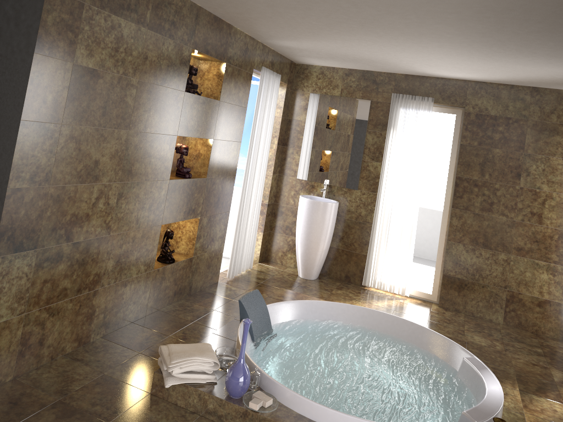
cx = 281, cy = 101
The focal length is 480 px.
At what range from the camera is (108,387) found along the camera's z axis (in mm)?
2694

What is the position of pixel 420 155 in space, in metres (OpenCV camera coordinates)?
(1.57, 0.61, 5.39)

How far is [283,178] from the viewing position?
234 inches

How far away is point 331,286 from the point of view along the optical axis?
208 inches

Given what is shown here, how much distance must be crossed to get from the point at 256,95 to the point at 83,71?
324 centimetres

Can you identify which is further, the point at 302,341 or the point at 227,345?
the point at 302,341

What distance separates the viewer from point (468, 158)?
5.21m

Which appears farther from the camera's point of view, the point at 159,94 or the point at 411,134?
the point at 411,134

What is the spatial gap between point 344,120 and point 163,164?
8.78 feet

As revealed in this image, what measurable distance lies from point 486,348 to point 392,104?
2.62 metres

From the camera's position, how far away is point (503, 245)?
16.3 feet

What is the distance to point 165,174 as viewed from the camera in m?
3.72

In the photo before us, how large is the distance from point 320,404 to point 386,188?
3173 millimetres

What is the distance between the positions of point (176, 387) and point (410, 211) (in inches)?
133

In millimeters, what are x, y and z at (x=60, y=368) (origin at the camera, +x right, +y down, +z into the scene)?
(-1303, 1575, 2805)

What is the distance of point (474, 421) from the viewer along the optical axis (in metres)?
2.57

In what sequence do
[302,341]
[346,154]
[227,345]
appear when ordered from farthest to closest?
[346,154] > [302,341] > [227,345]

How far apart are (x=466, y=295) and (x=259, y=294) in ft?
8.47

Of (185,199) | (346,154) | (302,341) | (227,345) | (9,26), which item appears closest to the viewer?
(9,26)

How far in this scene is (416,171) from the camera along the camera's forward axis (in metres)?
5.36

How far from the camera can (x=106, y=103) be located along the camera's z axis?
303cm

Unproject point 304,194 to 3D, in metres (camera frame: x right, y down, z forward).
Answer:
(0.28, 1.14, 5.83)

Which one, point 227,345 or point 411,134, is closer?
point 227,345
